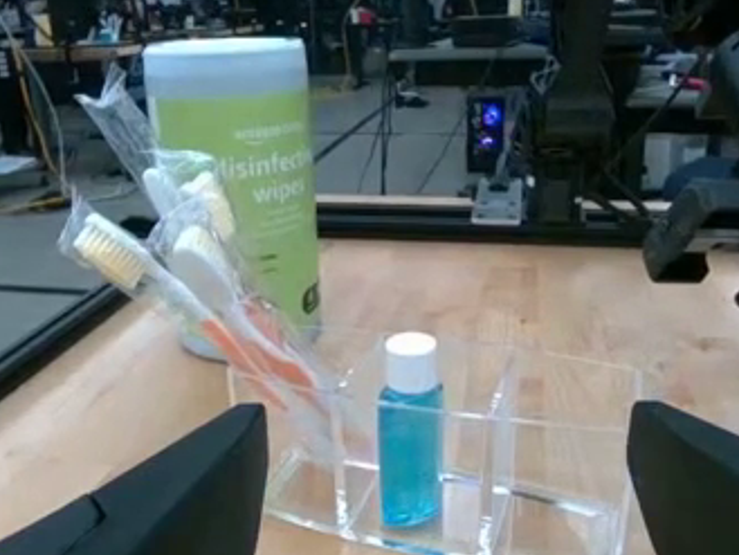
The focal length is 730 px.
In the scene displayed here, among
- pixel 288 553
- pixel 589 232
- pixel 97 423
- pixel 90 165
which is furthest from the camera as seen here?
pixel 90 165

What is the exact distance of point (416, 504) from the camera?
1.104 ft

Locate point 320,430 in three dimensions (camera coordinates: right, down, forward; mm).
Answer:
(-23, 72, 342)

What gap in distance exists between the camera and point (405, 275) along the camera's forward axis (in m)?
0.663

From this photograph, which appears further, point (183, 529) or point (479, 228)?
point (479, 228)

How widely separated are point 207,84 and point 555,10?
0.350 meters

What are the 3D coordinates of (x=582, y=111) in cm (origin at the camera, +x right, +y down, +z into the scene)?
(19.8, -15.4, 67.6)

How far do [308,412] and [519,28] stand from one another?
3.761ft

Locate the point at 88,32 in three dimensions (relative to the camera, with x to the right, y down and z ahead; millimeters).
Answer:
(-1803, -1573, 4718)

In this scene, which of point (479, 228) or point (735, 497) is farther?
point (479, 228)

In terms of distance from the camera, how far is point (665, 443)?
0.306 ft

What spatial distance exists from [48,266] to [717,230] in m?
3.351

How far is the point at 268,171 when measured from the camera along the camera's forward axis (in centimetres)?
46.7

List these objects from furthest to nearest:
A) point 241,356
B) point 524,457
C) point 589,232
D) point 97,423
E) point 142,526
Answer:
point 589,232, point 97,423, point 524,457, point 241,356, point 142,526

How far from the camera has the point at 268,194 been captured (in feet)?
1.547

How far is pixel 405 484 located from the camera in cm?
33.0

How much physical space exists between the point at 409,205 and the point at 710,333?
0.377 metres

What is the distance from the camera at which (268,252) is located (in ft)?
1.592

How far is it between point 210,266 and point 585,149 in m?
0.535

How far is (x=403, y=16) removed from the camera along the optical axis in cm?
139.2

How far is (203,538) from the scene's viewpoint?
78 mm

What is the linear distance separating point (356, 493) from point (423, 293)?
0.920 ft
